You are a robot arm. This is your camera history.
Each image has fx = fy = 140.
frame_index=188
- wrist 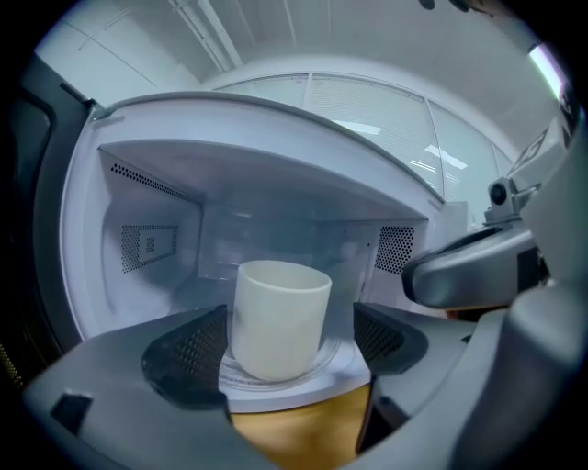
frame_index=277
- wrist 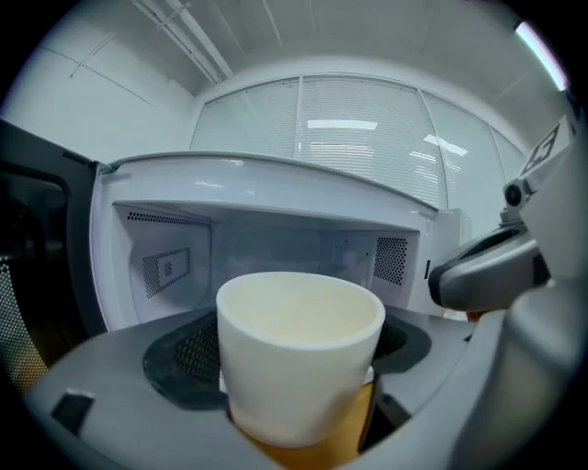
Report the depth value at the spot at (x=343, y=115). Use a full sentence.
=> The spot at (x=343, y=115) lies at roughly 81.5cm from the camera.
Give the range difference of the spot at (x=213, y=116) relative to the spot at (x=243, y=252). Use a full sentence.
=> The depth of the spot at (x=213, y=116) exceeds that of the spot at (x=243, y=252) by 73.0cm.
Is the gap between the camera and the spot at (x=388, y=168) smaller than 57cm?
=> Nope.
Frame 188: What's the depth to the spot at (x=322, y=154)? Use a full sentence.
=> The camera sees the spot at (x=322, y=154) at a depth of 7.2cm.
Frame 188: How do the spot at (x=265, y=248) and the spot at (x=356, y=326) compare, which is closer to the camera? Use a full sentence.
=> Out of the spot at (x=265, y=248) and the spot at (x=356, y=326), closest to the camera is the spot at (x=356, y=326).
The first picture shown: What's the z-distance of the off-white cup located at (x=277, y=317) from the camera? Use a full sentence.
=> The off-white cup located at (x=277, y=317) sits 8.5cm from the camera.
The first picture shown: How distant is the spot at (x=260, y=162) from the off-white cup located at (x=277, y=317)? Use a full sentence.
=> The 3D distance between the off-white cup located at (x=277, y=317) and the spot at (x=260, y=162) comes to 9.9cm.
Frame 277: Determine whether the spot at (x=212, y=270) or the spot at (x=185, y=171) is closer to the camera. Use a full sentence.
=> Between the spot at (x=212, y=270) and the spot at (x=185, y=171), the one that comes first in depth is the spot at (x=185, y=171).
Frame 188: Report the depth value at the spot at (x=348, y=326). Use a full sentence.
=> The range from the camera to the spot at (x=348, y=326) is 19.1cm.
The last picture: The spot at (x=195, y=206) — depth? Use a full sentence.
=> From the lens, the spot at (x=195, y=206) is about 8.1cm away.
